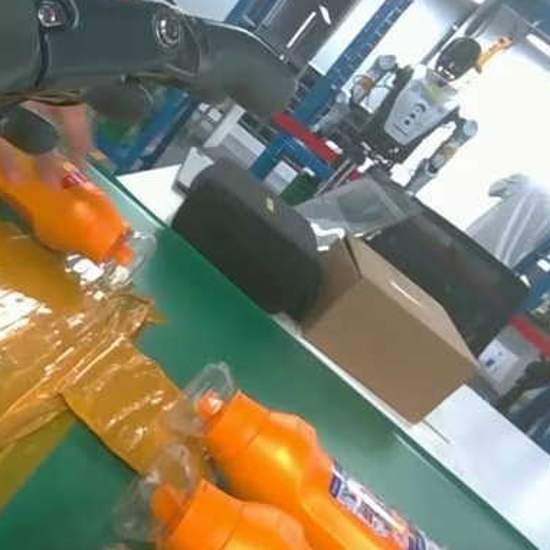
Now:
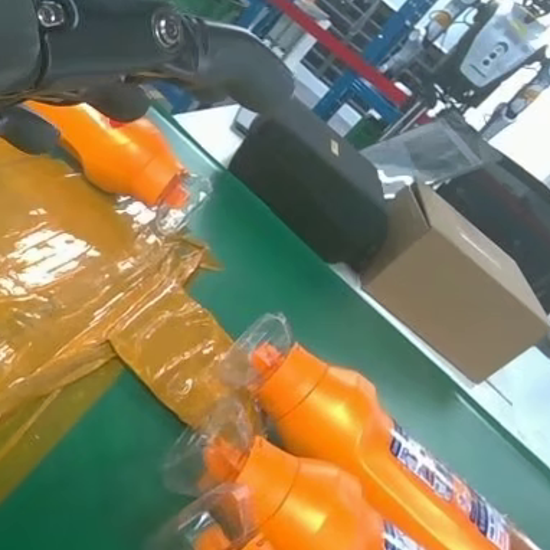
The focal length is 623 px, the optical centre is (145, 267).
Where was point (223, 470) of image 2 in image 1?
[169, 515]
